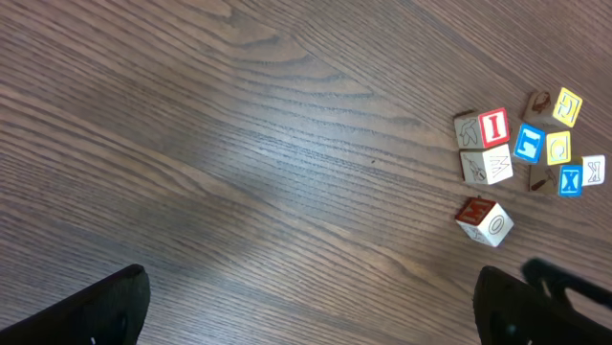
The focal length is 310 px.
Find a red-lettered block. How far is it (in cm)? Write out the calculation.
Pixel: (483, 219)
Edges: (471, 238), (497, 204)
Span in the image = √((497 − 471)² + (238 − 204)²) = 43 px
True span ≈ 4.1 cm
Depth = focal length × true span ÷ span in the image = 310 × 4.1 ÷ 43 = 29.6 cm
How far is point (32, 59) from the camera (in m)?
0.20
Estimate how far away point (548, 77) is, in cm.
32.5
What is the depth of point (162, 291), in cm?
23.4
